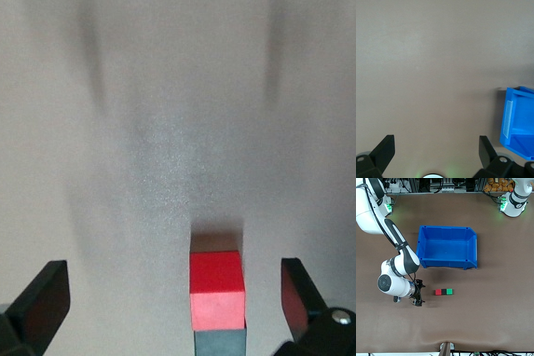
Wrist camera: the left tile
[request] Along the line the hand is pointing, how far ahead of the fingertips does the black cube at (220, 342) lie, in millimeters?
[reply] 69 millimeters.
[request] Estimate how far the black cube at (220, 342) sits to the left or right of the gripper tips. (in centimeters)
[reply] Right 2.6 centimeters.
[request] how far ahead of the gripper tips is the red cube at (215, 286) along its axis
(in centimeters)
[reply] 5.6 centimeters.
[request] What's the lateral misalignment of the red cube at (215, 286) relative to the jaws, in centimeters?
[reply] Right 2.2 centimeters.
